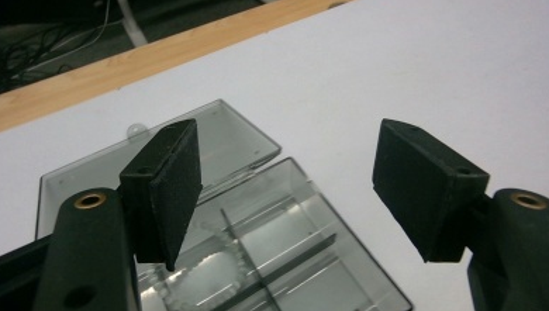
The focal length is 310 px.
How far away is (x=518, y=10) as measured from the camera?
440mm

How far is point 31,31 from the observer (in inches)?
63.41

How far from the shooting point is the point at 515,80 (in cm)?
34.8

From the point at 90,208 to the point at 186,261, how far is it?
17.4 centimetres

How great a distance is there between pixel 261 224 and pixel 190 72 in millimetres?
217

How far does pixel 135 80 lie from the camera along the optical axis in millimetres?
386

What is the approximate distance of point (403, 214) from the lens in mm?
93

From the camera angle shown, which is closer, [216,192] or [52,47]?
[216,192]

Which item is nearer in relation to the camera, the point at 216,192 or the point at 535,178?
the point at 216,192

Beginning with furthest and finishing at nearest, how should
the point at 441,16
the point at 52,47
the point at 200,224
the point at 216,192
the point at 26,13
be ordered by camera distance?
the point at 52,47 > the point at 26,13 > the point at 441,16 > the point at 200,224 > the point at 216,192

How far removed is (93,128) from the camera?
314mm

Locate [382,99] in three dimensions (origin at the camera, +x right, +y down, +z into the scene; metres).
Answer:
(0.116, -0.061, 0.334)

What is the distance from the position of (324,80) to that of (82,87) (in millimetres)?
304

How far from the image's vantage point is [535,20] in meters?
0.42

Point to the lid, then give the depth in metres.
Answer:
(228, 137), 0.302 metres

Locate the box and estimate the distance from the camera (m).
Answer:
[278, 266], 0.221 m

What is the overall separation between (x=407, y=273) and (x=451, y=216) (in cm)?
17.0

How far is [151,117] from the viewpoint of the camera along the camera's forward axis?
32.2 centimetres

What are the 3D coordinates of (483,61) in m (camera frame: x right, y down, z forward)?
(0.251, -0.113, 0.371)
